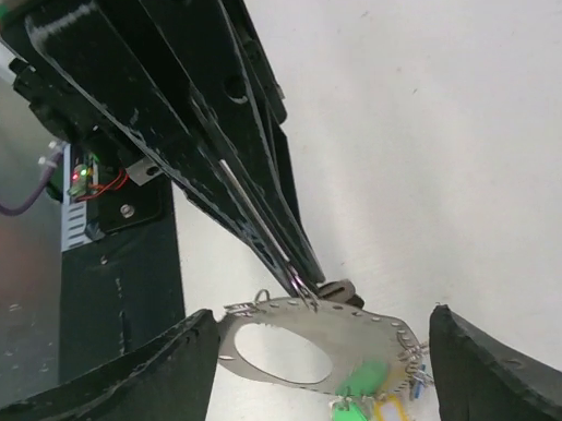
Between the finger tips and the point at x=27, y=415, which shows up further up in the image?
the finger tips
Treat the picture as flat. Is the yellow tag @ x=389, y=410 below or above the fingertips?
below
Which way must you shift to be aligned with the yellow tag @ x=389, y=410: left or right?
right
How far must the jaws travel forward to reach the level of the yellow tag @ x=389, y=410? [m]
0.061
